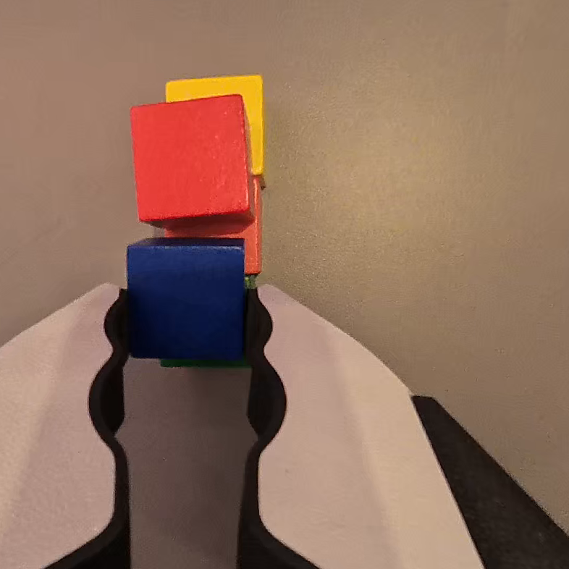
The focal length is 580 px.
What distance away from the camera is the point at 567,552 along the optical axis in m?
0.074

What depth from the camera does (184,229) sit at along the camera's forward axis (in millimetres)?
147

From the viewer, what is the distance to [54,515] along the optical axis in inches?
2.64

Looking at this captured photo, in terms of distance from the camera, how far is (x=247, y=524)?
7.2 centimetres

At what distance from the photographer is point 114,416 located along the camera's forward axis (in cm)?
10.0

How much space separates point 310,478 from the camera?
3.12 inches

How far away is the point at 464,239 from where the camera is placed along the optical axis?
0.180 metres

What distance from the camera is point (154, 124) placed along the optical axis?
5.01 inches
